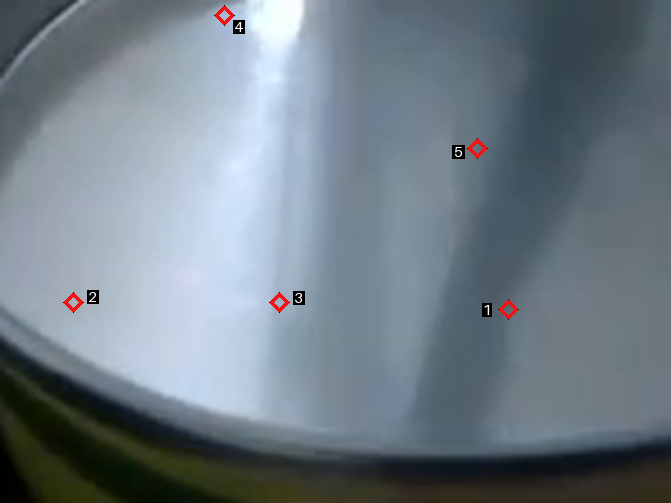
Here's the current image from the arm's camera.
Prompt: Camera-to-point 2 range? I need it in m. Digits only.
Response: 0.076

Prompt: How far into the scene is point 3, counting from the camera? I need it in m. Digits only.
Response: 0.074

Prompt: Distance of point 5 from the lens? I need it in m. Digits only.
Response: 0.080

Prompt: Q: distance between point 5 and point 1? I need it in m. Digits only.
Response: 0.014

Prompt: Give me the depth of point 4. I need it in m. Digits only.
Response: 0.094

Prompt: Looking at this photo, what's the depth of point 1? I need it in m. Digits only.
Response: 0.071

